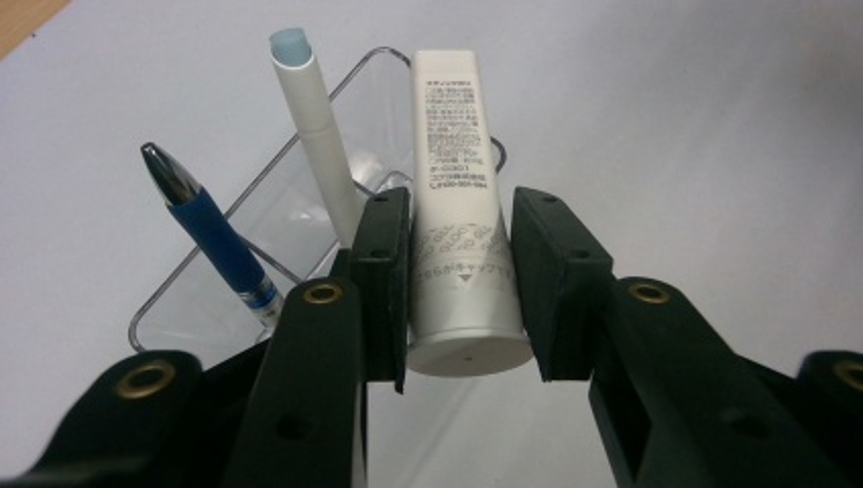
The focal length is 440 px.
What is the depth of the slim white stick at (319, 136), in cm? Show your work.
Actual size ≈ 1.2 cm
Edge pixels: (301, 143), (338, 130)
Size in the image = √((338 - 301)² + (143 - 130)²) = 39 px
Distance = focal length × actual size / size in the image = 440 × 1.2 / 39 = 13.5 cm
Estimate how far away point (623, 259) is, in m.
0.245
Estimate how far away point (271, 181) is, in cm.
15.1
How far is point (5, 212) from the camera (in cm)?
24.5
